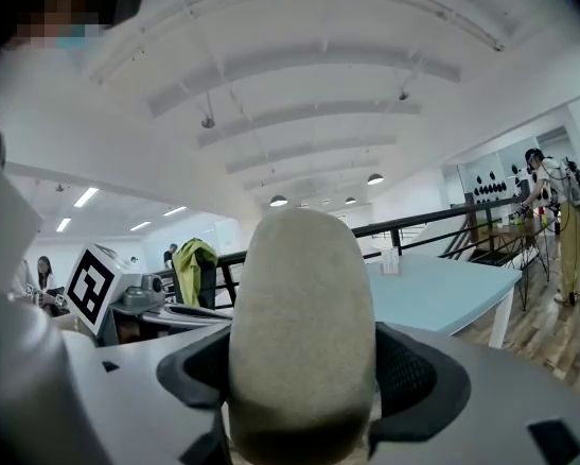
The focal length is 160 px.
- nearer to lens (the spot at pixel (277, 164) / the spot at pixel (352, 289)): The spot at pixel (352, 289).
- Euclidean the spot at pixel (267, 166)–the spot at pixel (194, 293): 445 centimetres.
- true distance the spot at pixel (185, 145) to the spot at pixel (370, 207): 738 centimetres.
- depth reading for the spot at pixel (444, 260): 65 centimetres.
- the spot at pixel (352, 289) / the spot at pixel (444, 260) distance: 100 centimetres.
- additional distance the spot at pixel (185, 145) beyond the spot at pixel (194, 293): 191 centimetres.
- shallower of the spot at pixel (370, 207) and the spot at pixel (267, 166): The spot at pixel (267, 166).
